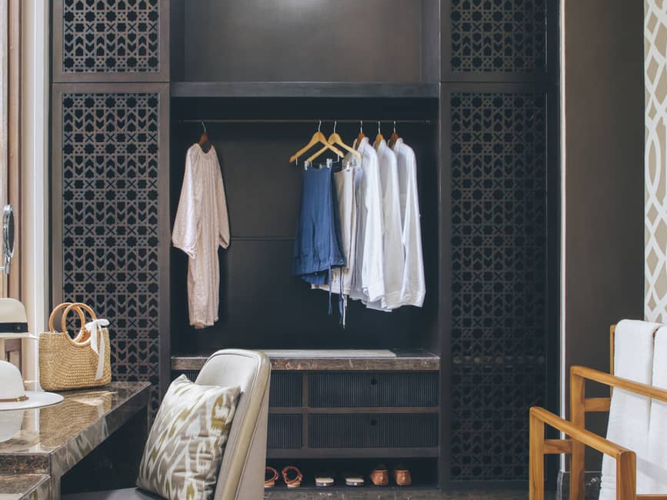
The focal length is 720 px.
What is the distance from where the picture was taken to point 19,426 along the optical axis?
1669mm

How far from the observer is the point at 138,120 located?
3.50 metres

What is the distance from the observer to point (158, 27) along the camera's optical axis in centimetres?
352

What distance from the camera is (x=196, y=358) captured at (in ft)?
11.4

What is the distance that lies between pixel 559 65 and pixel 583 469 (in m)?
1.95

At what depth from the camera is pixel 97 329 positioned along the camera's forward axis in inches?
94.5

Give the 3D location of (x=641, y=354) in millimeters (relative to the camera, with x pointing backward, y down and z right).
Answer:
(-2278, 326, 958)

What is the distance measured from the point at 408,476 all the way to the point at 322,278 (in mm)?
1088

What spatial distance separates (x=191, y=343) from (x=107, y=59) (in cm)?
156

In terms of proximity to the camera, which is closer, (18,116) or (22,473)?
(22,473)

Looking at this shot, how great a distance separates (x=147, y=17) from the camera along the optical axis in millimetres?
3522

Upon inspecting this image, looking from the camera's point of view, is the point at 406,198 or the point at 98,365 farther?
the point at 406,198

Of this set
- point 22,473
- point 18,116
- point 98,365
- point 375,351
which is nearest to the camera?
point 22,473

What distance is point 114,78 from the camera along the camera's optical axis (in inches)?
137

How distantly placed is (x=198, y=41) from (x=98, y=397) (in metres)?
2.58

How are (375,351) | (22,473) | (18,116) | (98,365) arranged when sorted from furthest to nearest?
(375,351) → (18,116) → (98,365) → (22,473)

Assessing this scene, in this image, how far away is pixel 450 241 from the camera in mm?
3516

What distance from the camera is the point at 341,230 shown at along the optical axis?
3800mm

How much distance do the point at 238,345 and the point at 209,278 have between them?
1.75ft

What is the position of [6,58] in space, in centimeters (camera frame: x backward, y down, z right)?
(-299, -80, -137)

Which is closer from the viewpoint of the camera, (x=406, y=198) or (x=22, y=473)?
(x=22, y=473)

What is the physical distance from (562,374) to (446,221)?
893 millimetres

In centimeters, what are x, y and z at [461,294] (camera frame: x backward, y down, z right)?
(-352, 22, 62)
